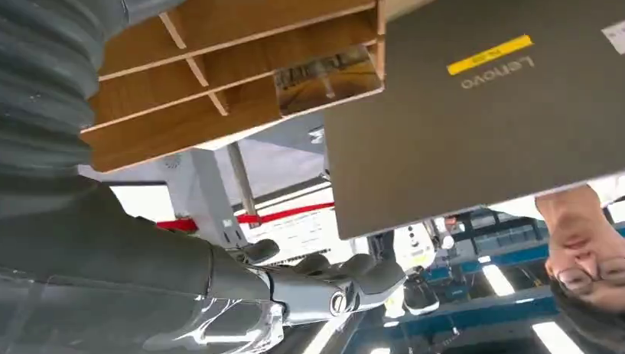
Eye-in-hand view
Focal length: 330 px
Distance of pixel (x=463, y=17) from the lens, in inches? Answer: ~13.7in.
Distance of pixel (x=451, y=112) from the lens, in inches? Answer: ~12.3in.
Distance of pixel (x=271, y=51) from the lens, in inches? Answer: ~7.6in.
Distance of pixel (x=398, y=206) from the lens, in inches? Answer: ~11.9in.
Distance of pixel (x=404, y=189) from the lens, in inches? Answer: ~12.1in.
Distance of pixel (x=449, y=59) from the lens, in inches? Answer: ~13.3in.
